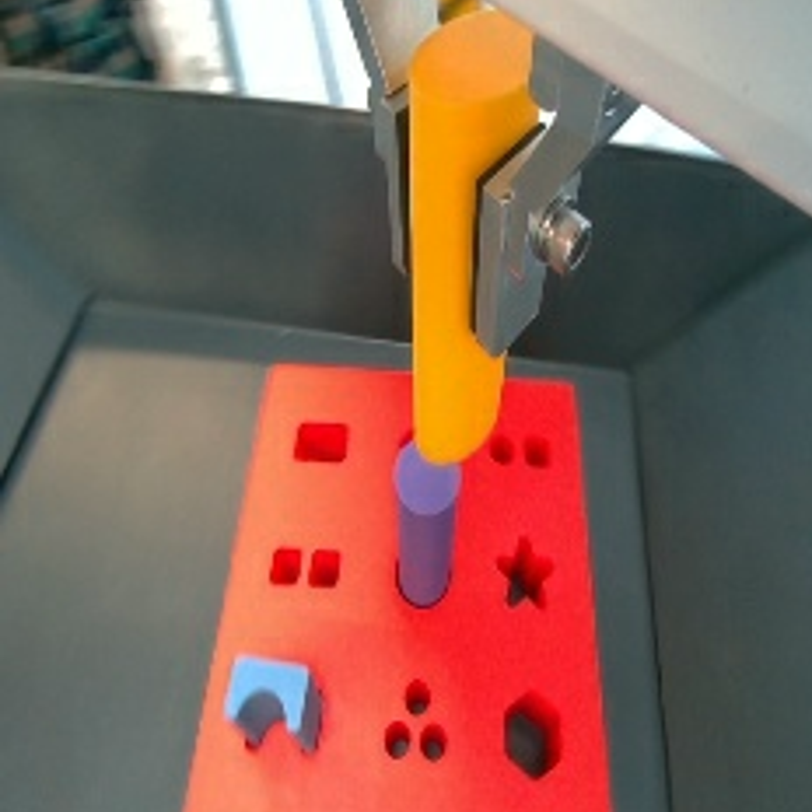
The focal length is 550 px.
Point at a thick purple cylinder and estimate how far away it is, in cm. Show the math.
Pixel: (428, 491)
Edge pixels: (399, 523), (451, 528)
Size in the image = sqrt((451 - 399)^2 + (528 - 523)^2) = 52 px
Actual size ≈ 2.6 cm
Distance = focal length * actual size / size in the image = 550 * 2.6 / 52 = 27.5 cm
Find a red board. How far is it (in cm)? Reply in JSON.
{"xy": [491, 691], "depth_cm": 32.0}
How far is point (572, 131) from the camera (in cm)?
10.4
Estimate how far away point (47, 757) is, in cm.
34.2
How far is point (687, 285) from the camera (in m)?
0.429
